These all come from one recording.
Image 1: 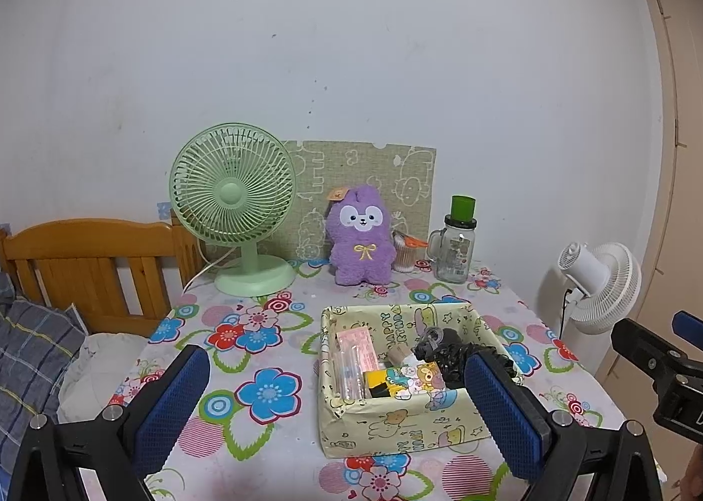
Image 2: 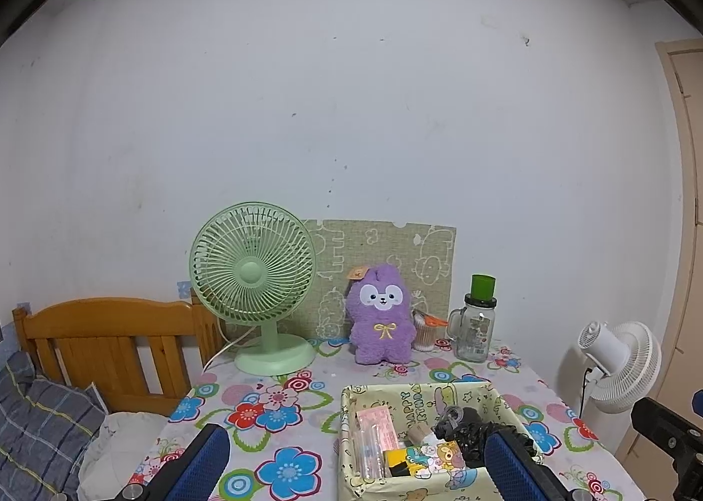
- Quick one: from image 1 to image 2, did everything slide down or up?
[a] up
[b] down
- [b]
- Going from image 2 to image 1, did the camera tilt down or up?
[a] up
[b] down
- [b]
